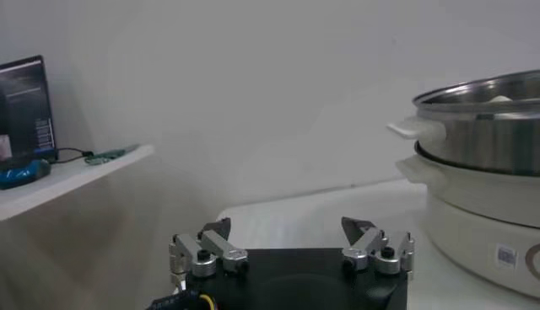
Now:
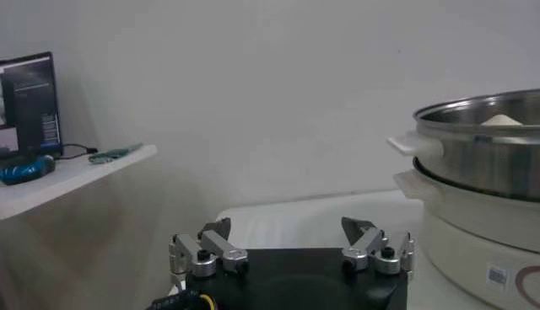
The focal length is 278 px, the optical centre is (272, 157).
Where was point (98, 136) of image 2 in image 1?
[93, 139]
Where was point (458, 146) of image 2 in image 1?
[460, 127]
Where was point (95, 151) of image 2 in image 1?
[91, 154]
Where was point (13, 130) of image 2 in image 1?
[6, 136]
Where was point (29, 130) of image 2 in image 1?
[22, 136]
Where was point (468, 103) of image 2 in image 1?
[468, 87]
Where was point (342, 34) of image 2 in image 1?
[336, 26]
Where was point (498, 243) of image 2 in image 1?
[505, 222]
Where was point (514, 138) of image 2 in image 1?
[517, 113]
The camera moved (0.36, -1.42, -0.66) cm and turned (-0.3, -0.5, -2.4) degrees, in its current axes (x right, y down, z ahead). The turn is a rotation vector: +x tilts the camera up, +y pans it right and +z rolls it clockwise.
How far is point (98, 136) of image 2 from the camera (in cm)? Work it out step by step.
In image 1: (93, 139)
Lens distortion: small
With the camera's turn undone = (93, 139) rotated by (0.3, 0.5, 2.4) degrees = (97, 130)
Disparity in y = 130 - 136 = -6 px, too small to triangulate
Estimated depth: about 76.1 cm
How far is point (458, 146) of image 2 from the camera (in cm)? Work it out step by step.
In image 1: (460, 127)
Lens distortion: small
With the camera's turn undone = (460, 127) rotated by (0.3, 0.5, 2.4) degrees = (465, 133)
Disparity in y = 133 - 146 = -13 px
Pixels from centre = 133 - 157 = -24 px
Depth = (focal length * move down - pixels from centre * move ahead) / disparity = (278 * (-1.42) - (-24) * (-0.66)) / (-13) = (-394.76 - 15.84) / (-13) = -410.6 / (-13) = 31.6 cm
